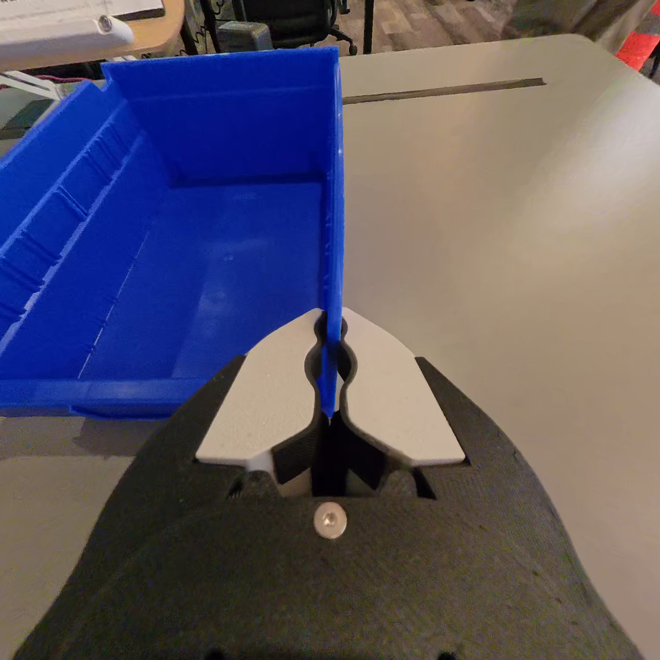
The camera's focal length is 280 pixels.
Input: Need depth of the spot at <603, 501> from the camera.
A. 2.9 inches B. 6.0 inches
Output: B
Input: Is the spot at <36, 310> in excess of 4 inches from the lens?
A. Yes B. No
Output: A
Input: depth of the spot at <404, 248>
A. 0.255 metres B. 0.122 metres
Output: A
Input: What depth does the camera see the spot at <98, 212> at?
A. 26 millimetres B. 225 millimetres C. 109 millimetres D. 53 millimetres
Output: B
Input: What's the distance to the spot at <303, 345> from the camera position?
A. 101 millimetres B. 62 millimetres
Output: A
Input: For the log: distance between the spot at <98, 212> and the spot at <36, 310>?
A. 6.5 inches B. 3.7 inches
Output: B
